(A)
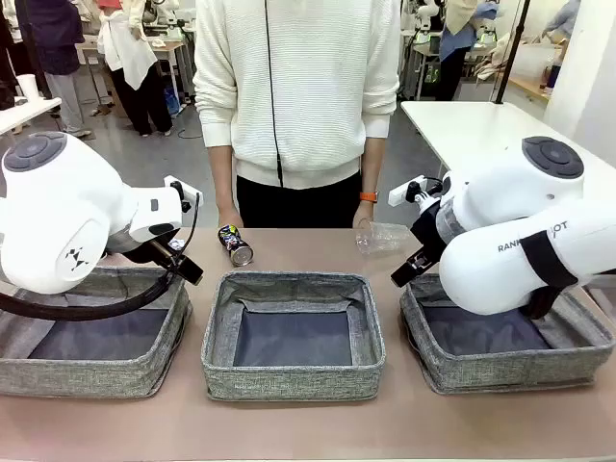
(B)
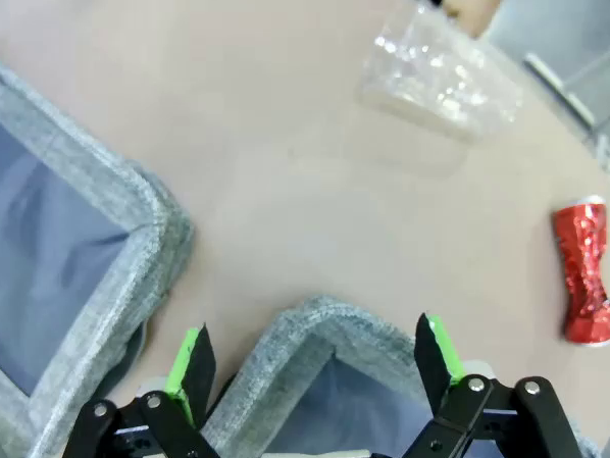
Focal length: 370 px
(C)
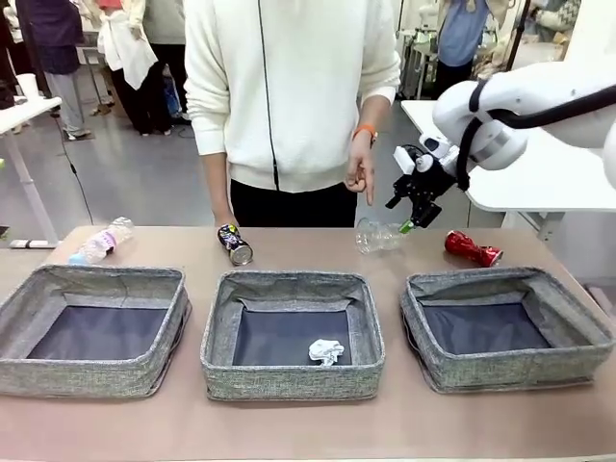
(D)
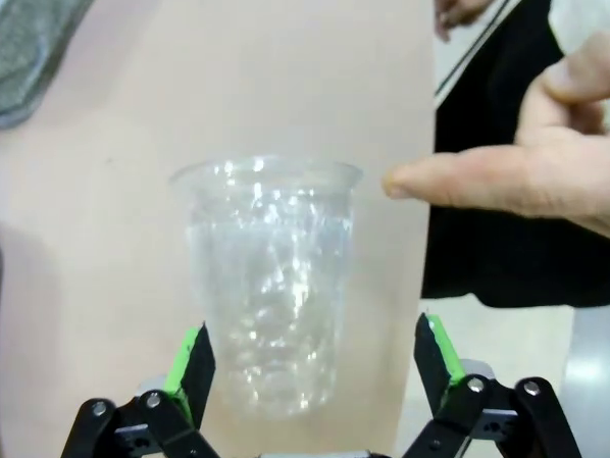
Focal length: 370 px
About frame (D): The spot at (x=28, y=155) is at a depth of 8 in.
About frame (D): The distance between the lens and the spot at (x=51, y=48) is 8 in.
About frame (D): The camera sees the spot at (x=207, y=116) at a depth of 9 in.
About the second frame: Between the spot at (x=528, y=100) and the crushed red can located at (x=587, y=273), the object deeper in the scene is the spot at (x=528, y=100).
